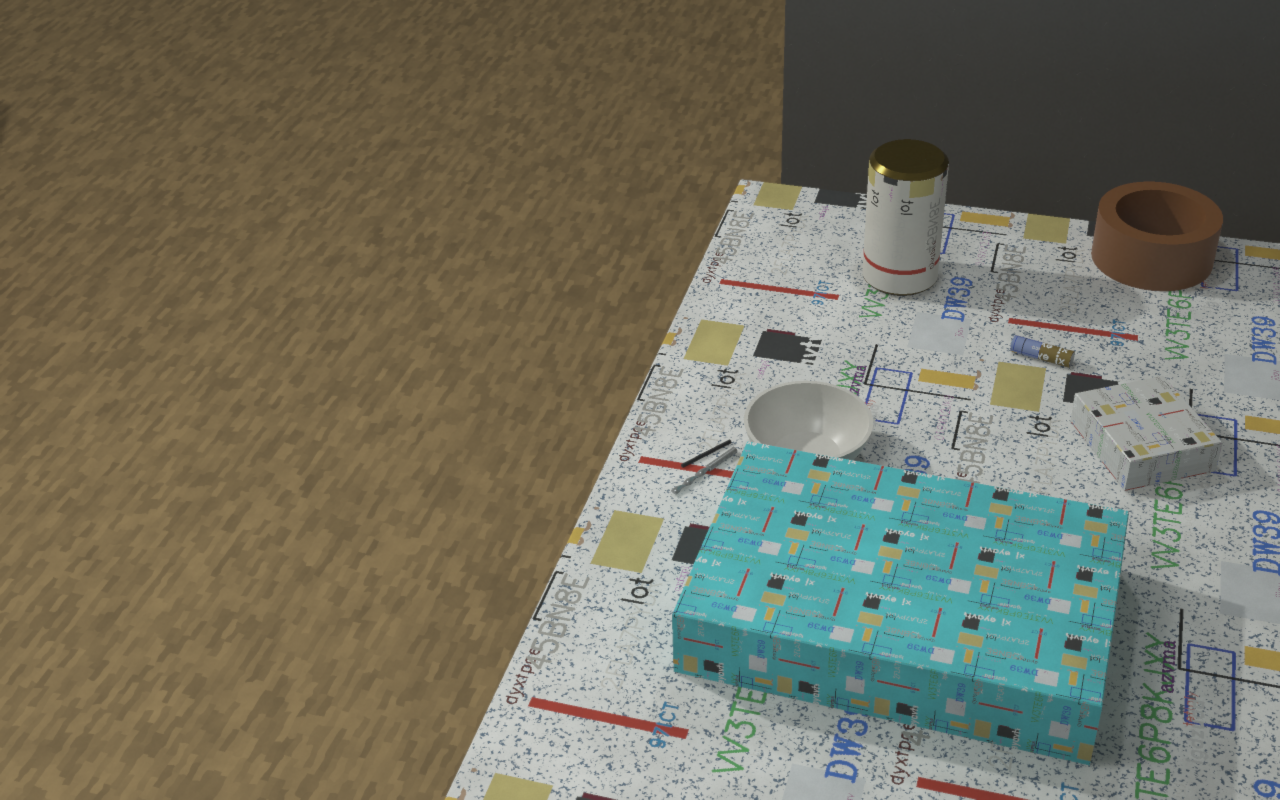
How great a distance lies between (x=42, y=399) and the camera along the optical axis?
285.6cm

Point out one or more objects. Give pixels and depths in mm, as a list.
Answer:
- can (904, 216): 1343 mm

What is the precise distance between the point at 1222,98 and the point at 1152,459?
0.613 m

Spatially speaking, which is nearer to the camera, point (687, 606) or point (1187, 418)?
point (687, 606)

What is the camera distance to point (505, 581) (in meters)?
2.453

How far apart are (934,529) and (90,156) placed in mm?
2916

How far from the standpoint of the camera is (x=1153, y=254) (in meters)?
1.369

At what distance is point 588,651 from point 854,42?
2.869 feet

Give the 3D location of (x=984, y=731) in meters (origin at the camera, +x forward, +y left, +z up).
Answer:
(1.001, -0.215, -0.207)

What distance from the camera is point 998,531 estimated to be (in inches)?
42.43

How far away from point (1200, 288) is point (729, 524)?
0.550 m

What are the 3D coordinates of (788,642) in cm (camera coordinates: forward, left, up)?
(100.9, -9.3, -15.2)

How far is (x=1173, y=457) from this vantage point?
1.179m

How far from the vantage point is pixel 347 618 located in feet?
7.882

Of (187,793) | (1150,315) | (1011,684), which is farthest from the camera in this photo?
(187,793)

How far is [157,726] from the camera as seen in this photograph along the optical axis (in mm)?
2248

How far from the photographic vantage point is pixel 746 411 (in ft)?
4.001

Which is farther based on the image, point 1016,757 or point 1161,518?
point 1161,518
